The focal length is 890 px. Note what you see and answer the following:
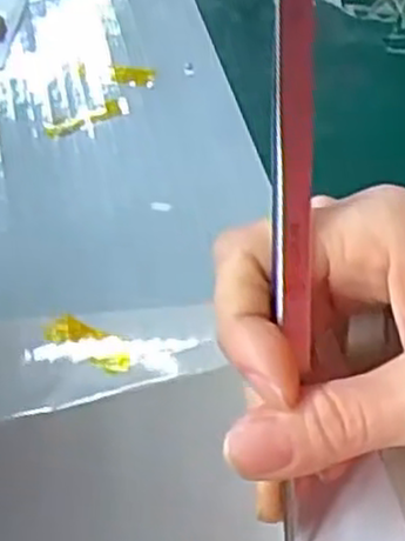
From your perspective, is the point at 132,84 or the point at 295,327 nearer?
the point at 295,327

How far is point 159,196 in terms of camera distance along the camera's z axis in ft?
1.042

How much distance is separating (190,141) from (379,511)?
0.520ft

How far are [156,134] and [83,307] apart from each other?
3.23 inches

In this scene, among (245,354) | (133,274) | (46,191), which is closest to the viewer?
(245,354)

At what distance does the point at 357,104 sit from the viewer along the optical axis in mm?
334

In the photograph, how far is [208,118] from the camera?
13.37 inches

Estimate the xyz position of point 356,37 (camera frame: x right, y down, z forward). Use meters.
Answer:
(0.063, -0.095, 0.356)

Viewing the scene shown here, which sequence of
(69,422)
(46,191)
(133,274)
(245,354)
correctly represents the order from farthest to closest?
(46,191) > (133,274) > (69,422) > (245,354)

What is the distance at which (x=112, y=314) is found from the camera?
0.944ft

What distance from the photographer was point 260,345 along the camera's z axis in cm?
20.7

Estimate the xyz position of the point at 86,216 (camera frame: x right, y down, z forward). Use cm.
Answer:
(-4.0, -1.9, 31.6)

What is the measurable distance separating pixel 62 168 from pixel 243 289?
14.4 centimetres

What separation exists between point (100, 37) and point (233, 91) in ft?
0.240

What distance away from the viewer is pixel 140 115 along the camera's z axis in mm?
348

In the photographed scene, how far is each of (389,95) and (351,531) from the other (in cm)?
17.1

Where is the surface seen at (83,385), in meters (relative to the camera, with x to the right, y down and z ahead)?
(-0.034, 0.033, 0.266)

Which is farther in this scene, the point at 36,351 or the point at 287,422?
the point at 36,351

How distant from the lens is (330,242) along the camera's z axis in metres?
0.215

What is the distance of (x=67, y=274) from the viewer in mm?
299

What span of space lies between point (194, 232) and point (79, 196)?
48mm

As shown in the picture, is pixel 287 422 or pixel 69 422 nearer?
pixel 287 422

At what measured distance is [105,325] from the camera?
285 mm
